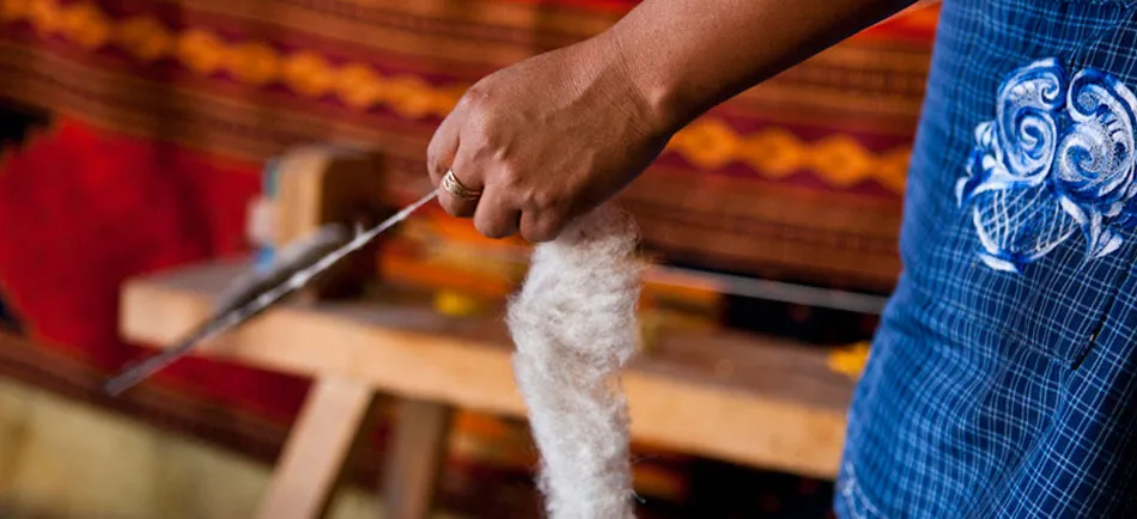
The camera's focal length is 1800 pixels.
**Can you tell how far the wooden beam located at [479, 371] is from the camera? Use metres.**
I'd estimate 1.592 metres.

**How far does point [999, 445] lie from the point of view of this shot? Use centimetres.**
About 101.9 centimetres from the camera.

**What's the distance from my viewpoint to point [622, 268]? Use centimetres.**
It's roughly 108.0 centimetres from the lens.

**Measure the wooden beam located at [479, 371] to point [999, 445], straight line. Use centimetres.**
Close to 65.8 centimetres.

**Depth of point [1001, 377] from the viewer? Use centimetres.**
It's 101.6 centimetres away.

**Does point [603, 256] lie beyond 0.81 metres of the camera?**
Yes.

